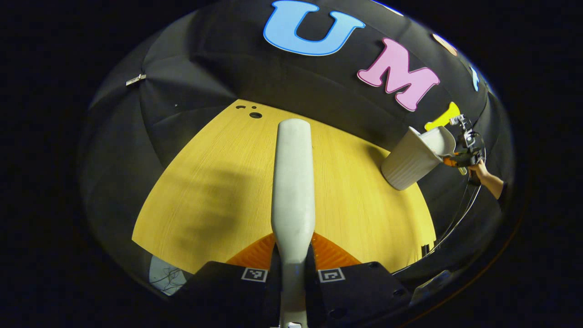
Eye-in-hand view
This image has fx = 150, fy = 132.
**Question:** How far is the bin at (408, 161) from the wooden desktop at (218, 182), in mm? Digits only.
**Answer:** 657

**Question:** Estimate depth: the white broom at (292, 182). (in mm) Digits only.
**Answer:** 115

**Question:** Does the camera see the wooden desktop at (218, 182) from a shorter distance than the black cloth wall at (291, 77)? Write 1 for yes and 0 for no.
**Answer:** 1

